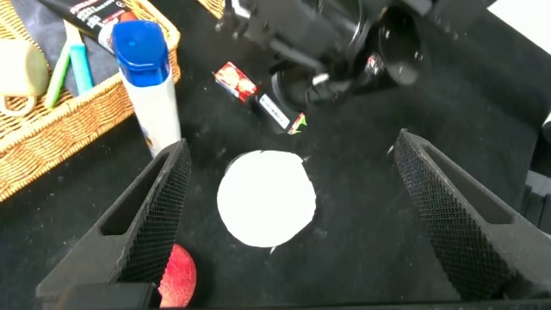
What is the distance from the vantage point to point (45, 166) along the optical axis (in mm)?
277

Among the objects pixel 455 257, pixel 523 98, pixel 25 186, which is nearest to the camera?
pixel 455 257

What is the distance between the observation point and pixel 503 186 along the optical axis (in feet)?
1.34

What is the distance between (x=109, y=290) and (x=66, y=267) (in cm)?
1.5

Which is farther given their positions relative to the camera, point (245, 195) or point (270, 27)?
point (245, 195)

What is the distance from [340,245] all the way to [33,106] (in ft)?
1.21

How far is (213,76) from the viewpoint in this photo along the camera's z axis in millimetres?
377

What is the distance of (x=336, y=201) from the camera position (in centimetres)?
34.1

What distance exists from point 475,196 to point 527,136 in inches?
21.03

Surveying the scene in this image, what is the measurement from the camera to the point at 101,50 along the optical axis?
0.32 metres

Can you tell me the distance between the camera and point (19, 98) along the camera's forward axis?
29.4cm

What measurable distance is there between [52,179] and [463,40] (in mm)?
696

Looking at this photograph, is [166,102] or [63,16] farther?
[63,16]

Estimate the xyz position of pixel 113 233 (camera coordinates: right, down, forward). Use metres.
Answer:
(-0.045, 0.023, 0.079)

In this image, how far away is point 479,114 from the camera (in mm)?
461

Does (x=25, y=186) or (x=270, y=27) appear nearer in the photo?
(x=270, y=27)

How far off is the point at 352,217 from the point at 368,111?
0.17 m

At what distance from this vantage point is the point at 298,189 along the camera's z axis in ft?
0.98

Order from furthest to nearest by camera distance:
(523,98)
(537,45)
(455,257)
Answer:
1. (537,45)
2. (523,98)
3. (455,257)

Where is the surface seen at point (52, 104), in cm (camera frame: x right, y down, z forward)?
(-23.1, -5.3, 29.3)

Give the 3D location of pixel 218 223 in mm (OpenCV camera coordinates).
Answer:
(-56, 75, 300)

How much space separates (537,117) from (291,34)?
54.1 cm

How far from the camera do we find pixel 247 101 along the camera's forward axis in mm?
359
